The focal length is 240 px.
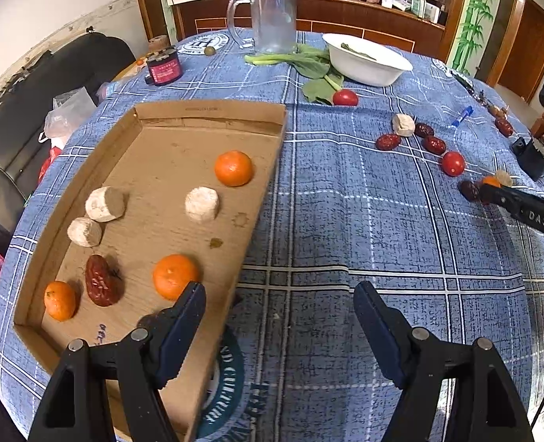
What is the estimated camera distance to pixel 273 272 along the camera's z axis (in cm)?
17.8

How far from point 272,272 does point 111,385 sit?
0.166 m

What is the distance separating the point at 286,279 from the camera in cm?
17.4

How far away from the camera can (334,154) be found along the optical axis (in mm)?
234

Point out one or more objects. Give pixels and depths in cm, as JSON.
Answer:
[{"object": "red date", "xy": [102, 281], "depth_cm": 14.7}, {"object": "cardboard tray", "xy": [210, 112], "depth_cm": 24.4}]

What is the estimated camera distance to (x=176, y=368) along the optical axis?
7.1cm

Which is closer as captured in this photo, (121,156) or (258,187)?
(258,187)

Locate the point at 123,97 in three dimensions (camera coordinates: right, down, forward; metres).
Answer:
(-0.265, -0.216, 0.328)

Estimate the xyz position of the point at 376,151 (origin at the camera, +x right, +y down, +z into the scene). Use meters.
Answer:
(0.115, -0.076, 0.242)

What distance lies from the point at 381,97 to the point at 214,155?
10.04 inches

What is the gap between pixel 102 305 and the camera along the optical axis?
0.149m

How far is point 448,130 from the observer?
25.3 cm

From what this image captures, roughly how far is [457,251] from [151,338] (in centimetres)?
24.1

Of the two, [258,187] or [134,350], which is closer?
[134,350]

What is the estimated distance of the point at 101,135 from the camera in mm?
278

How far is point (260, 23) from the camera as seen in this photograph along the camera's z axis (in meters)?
0.311

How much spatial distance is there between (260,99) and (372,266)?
239 millimetres

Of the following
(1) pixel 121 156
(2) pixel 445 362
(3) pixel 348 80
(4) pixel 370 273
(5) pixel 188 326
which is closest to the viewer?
(2) pixel 445 362
